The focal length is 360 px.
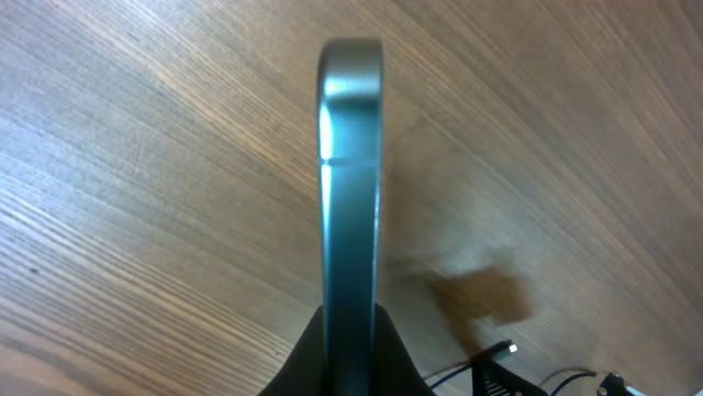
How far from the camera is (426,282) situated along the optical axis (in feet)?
1.059

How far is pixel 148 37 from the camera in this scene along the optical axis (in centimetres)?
22.6

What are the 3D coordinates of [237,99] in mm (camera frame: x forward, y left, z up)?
(246, 79, 69)

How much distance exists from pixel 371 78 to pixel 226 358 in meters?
0.331

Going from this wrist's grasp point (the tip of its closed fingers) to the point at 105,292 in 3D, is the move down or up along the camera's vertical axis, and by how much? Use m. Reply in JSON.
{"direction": "down", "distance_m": 0.040}

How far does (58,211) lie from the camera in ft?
0.828

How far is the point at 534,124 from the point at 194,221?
27.9cm

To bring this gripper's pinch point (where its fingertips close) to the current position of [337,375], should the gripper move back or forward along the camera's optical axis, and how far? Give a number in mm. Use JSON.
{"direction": "back", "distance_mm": 29}

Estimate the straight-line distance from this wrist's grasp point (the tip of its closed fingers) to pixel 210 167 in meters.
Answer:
0.201

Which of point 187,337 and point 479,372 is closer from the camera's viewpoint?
point 187,337

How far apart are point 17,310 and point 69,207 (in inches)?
3.94

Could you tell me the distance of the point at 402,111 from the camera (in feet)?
0.878

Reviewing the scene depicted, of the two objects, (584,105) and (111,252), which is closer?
(111,252)

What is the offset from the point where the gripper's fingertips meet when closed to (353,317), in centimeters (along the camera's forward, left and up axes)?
(-3.3, -0.1, 1.3)

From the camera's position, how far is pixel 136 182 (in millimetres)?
254

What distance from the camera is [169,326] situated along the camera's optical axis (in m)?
0.297

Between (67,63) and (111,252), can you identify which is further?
(111,252)

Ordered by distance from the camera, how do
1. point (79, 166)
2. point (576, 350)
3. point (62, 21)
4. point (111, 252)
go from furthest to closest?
point (576, 350) > point (111, 252) > point (79, 166) > point (62, 21)

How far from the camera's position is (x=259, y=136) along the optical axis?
25.7 cm

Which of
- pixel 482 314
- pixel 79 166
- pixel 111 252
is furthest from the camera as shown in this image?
pixel 482 314

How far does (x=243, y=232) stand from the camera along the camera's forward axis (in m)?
0.279

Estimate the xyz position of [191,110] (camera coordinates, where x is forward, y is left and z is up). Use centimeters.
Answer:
(24.4, 11.0, 6.1)

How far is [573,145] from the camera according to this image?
0.984 feet

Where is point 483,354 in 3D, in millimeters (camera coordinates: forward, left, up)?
(365, -136, -160)

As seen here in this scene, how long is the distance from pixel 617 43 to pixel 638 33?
18 millimetres

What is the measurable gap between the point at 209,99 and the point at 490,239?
0.256 meters

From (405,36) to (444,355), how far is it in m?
0.297
